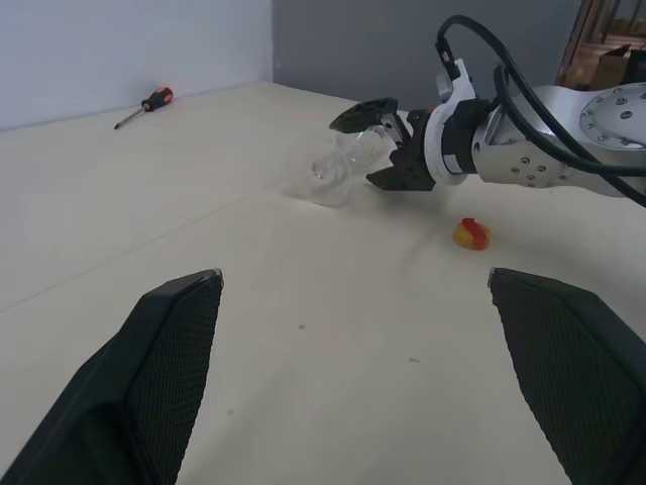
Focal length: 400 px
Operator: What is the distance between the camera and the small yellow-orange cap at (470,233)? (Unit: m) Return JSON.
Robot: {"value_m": 0.333}
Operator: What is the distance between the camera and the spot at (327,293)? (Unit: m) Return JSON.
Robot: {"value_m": 0.282}
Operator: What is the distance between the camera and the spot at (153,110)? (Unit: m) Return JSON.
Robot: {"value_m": 0.669}
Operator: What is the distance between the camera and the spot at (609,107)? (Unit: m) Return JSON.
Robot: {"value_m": 0.243}
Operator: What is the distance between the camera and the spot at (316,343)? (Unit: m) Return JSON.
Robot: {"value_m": 0.242}
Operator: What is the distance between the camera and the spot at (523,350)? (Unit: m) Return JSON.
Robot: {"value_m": 0.087}
